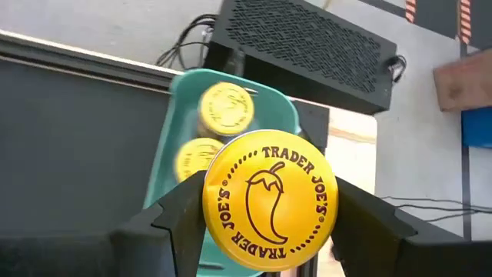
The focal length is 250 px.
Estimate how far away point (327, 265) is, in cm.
34.5
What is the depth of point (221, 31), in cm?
65.0
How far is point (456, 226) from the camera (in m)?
1.539
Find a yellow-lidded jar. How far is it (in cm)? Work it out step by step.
Position in the image: (198, 150)
Endpoints: (175, 166), (221, 143)
Apparent span = sqrt((221 - 175)^2 + (166 - 143)^2) = 51 px
Actual span: about 4.5 cm
Distance = focal length * actual span / apparent span = 250 * 4.5 / 51 = 22.1 cm
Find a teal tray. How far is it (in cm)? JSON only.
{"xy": [275, 111], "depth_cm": 31.0}
